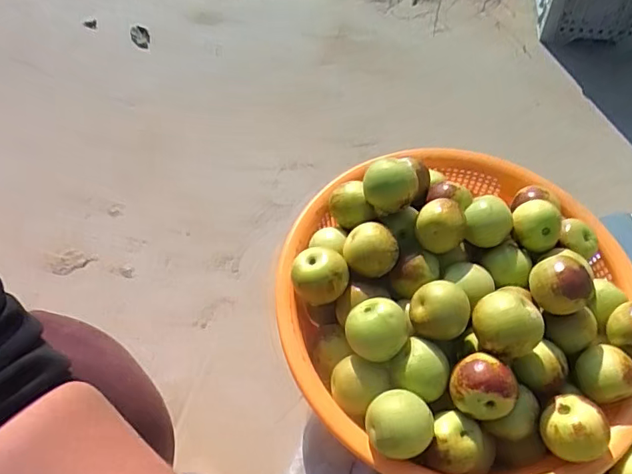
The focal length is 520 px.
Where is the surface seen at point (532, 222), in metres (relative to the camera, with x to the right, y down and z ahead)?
(0.157, -0.010, 0.368)

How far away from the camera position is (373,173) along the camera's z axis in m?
0.358

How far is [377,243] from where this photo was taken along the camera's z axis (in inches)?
13.61

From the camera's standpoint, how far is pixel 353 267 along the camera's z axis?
1.153 ft

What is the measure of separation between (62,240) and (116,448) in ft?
3.182

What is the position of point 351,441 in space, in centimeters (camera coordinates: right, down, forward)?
(2.1, 12.3, 31.1)

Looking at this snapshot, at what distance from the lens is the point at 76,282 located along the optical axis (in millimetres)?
998

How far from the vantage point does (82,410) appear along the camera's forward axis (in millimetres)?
262

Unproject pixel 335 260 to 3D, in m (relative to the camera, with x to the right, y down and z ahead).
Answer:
(0.013, 0.016, 0.352)

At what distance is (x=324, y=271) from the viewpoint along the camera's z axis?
13.37 inches

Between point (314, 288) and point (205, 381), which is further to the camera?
point (205, 381)

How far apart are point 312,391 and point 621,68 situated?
149.2 cm

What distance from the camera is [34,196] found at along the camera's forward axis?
121.3cm

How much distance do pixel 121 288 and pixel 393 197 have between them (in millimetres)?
755

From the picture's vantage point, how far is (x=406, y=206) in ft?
1.202

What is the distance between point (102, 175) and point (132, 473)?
1111 mm

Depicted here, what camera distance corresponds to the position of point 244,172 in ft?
3.888

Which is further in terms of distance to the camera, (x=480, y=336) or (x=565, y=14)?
(x=565, y=14)

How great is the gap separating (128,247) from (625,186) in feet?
3.392

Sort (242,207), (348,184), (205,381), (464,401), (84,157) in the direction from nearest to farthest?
(464,401) → (348,184) → (205,381) → (242,207) → (84,157)

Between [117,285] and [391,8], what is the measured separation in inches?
45.43

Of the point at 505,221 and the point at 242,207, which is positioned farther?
the point at 242,207

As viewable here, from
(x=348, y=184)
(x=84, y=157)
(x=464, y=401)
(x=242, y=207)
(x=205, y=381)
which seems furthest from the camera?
(x=84, y=157)
